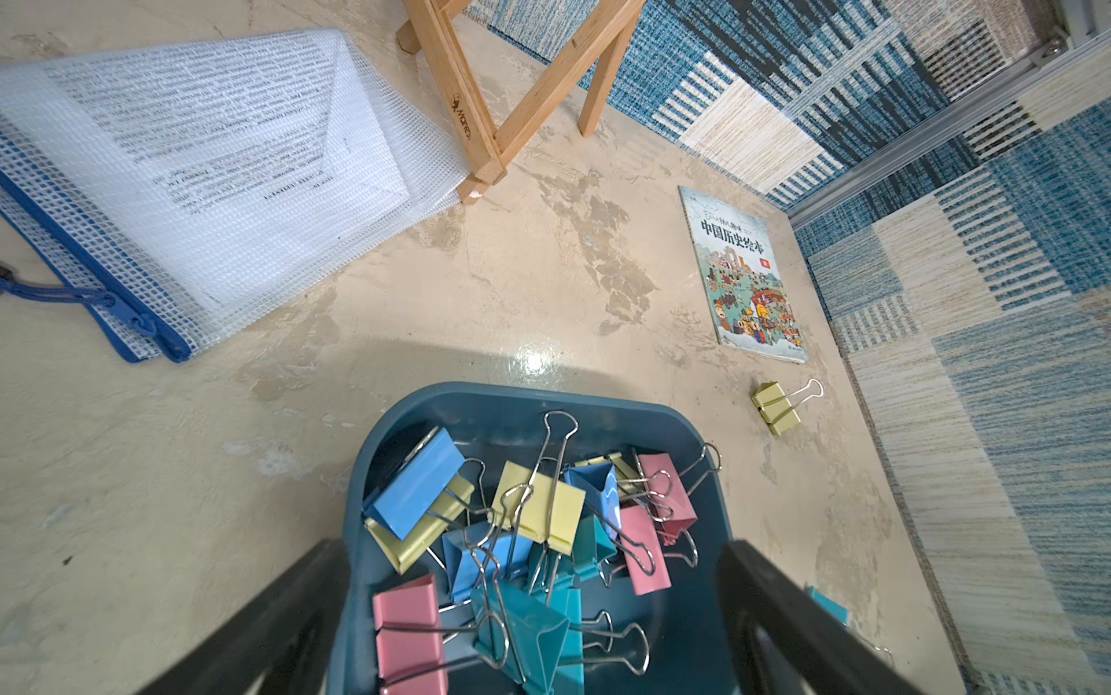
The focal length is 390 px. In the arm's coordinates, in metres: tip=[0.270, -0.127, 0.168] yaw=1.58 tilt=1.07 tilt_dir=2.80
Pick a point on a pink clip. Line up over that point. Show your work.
Pink clip: at (411, 653)
Spot straight below the gripper: (399, 561)
Error right in the image ≈ 0.013 m
Error up in the image ≈ -0.035 m
Image right, in the arm's axes = (cos(yaw), sin(yaw)) = (cos(1.58), sin(1.58)) = (-0.009, 1.000)
Image up, in the arm's axes = (-sin(yaw), cos(yaw)) = (-1.000, -0.009)
Move = error right · image right + error up · image up = 0.013 · (-0.009, 1.000) + (-0.035) · (-1.000, -0.009) = (0.035, 0.013) m
Goal = tip + move = (0.270, -0.127) + (0.035, 0.013) = (0.305, -0.114) m
Length of the move = √(0.035² + 0.013²) = 0.037 m
Lined up to begin with (within 0.02 m)? 0.037 ≥ 0.02, so no
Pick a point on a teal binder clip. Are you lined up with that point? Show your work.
Teal binder clip: at (538, 626)
Spot straight below the gripper: (399, 561)
Error right in the image ≈ 0.064 m
Error up in the image ≈ -0.026 m
Image right, in the arm's axes = (cos(yaw), sin(yaw)) = (cos(1.58), sin(1.58)) = (-0.009, 1.000)
Image up, in the arm's axes = (-sin(yaw), cos(yaw)) = (-1.000, -0.009)
Move = error right · image right + error up · image up = 0.064 · (-0.009, 1.000) + (-0.026) · (-1.000, -0.009) = (0.025, 0.064) m
Goal = tip + move = (0.270, -0.127) + (0.025, 0.064) = (0.295, -0.063) m
Length of the move = √(0.025² + 0.064²) = 0.069 m
Lined up (within 0.02 m)? 0.069 ≥ 0.02, so no
